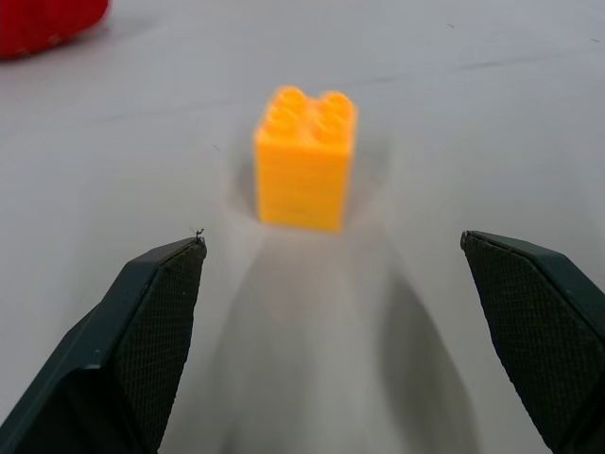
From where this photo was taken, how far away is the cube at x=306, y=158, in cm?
12.3

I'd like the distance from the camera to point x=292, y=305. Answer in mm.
122

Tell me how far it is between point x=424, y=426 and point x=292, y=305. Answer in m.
0.051

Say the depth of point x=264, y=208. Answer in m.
0.141

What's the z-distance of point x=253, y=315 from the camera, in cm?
11.9

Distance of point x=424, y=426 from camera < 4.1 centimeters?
no

